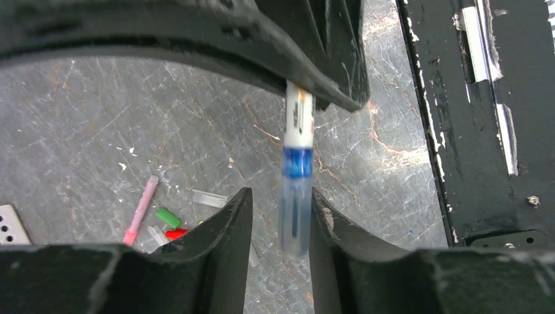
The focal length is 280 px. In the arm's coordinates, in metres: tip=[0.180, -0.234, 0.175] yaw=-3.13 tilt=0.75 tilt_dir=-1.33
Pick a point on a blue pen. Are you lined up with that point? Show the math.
Blue pen: pixel (295, 201)
Where the gripper would land if lowered vertically: (311, 150)
Error right in the picture ~ 0.016 m (measured in the arm's xy plane; from this camera angle, the point appears left of the landing spot)
Error up in the picture ~ 0.009 m (measured in the arm's xy plane; from this camera angle, the point appears below the landing spot)
Picture right, in the arm's axes = (cos(yaw), sin(yaw)) = (cos(-3.13), sin(-3.13)) = (-1.000, -0.012)
Picture up, in the arm's axes = (-sin(yaw), cos(yaw)) = (0.012, -1.000)
Move = error right * picture right + error up * picture up = 0.016 * (-1.000, -0.012) + 0.009 * (0.012, -1.000) = (-0.016, -0.009) m
Goal = tip + move = (0.180, -0.234) + (-0.016, -0.009) = (0.164, -0.243) m
Length of the move = sqrt((-0.016)**2 + (-0.009)**2) = 0.018 m
Lined up (within 0.02 m)? 0.018 < 0.02, so yes
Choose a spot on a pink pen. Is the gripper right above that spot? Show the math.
Pink pen: pixel (153, 181)
Where the gripper would land if lowered vertically: (311, 150)
Error right in the picture ~ -0.190 m
Error up in the picture ~ -0.039 m
Picture right, in the arm's axes = (cos(yaw), sin(yaw)) = (cos(-3.13), sin(-3.13)) = (-1.000, -0.012)
Picture up, in the arm's axes = (-sin(yaw), cos(yaw)) = (0.012, -1.000)
Move = error right * picture right + error up * picture up = -0.190 * (-1.000, -0.012) + (-0.039) * (0.012, -1.000) = (0.190, 0.041) m
Goal = tip + move = (0.180, -0.234) + (0.190, 0.041) = (0.370, -0.193) m
Length of the move = sqrt(0.190**2 + 0.041**2) = 0.194 m
Lined up (within 0.02 m)? 0.194 >= 0.02, so no
